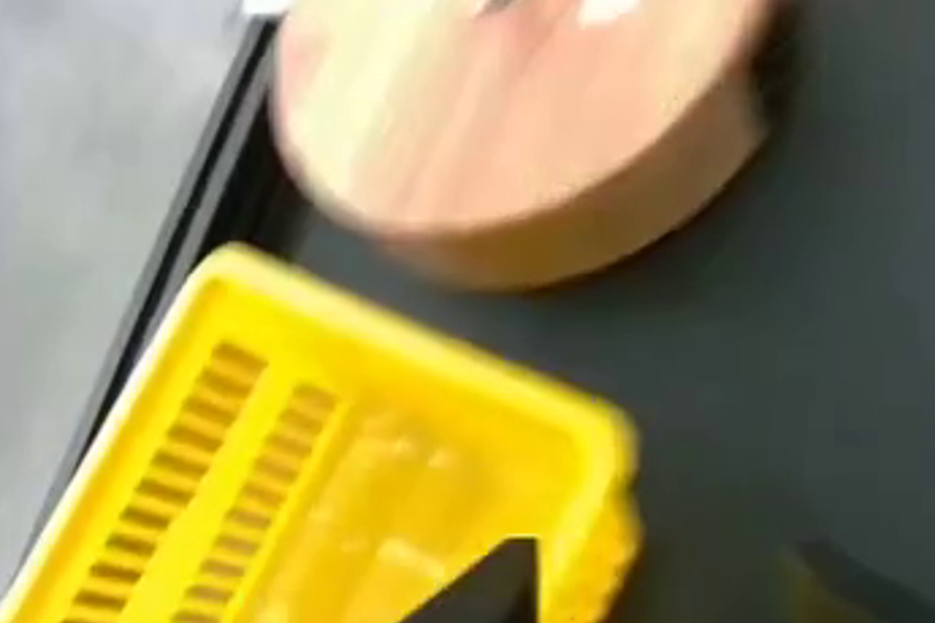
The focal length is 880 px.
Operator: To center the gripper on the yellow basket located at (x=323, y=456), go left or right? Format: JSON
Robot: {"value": "left"}
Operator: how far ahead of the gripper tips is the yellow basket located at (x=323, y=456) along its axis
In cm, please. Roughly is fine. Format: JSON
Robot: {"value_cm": 12}
